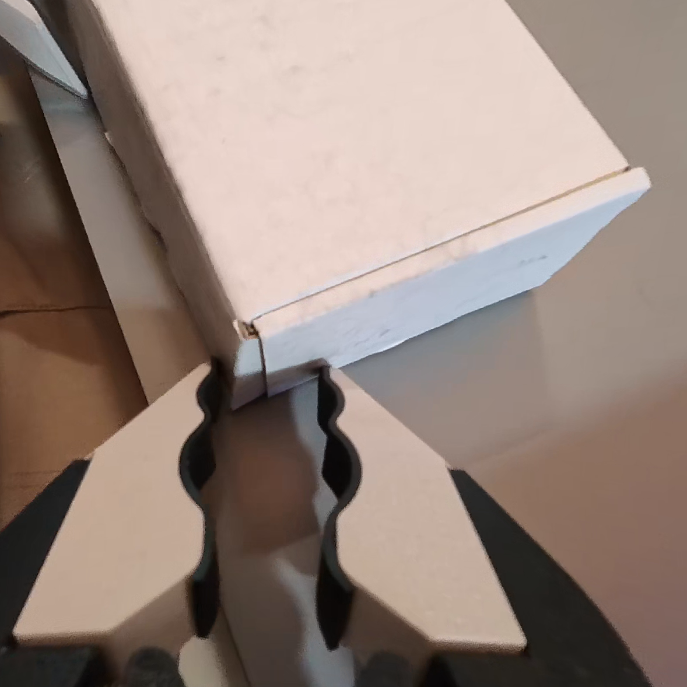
camera range to the point at column 637, row 675:
0.060 metres
camera range to the point at column 414, row 124:
0.134 metres
camera range to the point at column 137, row 475:
0.082 metres
camera range to the point at column 456, row 273:
0.127 metres
